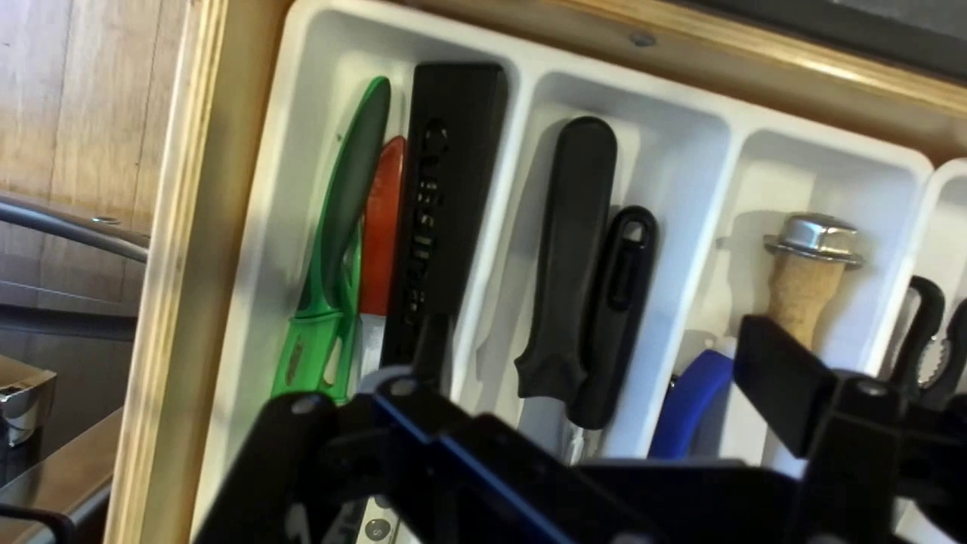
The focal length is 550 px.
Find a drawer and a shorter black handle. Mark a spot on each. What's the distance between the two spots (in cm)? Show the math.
Drawer: pixel (690, 70), depth ≈ 22.1 cm
Shorter black handle: pixel (622, 282), depth ≈ 26.8 cm
Offset in the image plane ≈ 8.6 cm
Depth offset = 26.8 - 22.1 = 4.7 cm
Total distance = √(offset in the image plane² + depth offset²) = √(8.6² + 4.7²) = 9.8 cm
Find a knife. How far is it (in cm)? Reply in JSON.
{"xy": [320, 338], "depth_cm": 26.3}
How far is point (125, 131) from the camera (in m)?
1.01
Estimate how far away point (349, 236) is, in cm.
26.2
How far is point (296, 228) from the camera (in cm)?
25.6
